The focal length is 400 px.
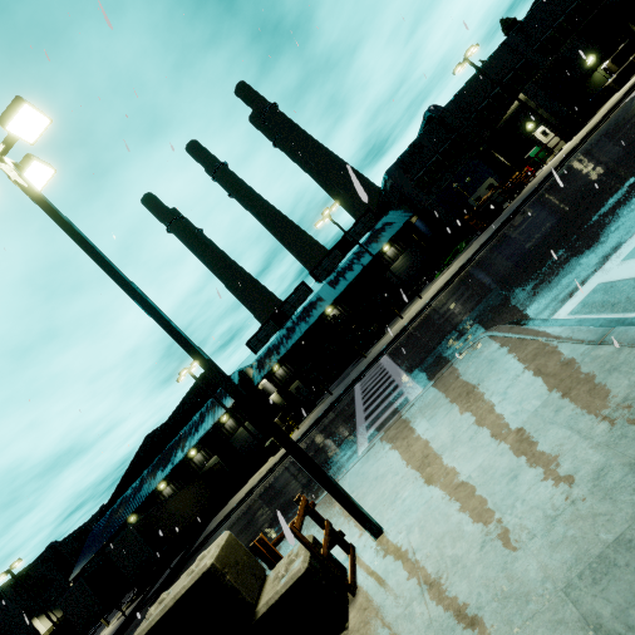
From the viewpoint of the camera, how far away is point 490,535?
4.54m

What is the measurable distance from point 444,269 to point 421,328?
1536 cm

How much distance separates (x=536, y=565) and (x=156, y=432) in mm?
43904

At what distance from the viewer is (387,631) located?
4.65 meters

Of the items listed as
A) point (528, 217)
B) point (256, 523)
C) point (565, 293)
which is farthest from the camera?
point (528, 217)

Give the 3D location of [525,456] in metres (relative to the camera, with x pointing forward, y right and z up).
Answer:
(5.14, 2.53, -1.70)

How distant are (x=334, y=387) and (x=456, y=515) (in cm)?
3112

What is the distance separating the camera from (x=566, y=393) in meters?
5.48

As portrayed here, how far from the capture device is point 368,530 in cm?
658

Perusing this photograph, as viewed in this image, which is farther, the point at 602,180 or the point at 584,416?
the point at 602,180

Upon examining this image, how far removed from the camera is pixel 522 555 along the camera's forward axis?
13.0 feet

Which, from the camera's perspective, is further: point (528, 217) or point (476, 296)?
point (528, 217)

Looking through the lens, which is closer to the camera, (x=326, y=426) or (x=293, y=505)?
(x=293, y=505)

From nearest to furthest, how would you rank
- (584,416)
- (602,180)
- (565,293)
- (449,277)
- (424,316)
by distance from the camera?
(584,416) < (565,293) < (602,180) < (424,316) < (449,277)

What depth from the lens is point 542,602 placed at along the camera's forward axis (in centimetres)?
341

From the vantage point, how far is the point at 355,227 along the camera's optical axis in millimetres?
49665

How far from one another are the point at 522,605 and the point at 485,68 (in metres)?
45.5

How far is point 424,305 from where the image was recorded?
26.3 meters

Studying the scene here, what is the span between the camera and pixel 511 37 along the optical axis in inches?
1499

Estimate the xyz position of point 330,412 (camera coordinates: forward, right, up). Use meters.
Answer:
(26.02, 0.77, -6.09)

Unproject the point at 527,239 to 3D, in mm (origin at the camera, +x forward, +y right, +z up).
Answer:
(16964, 8508, 3207)

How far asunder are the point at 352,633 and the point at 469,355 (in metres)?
6.69

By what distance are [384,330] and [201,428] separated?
1916cm
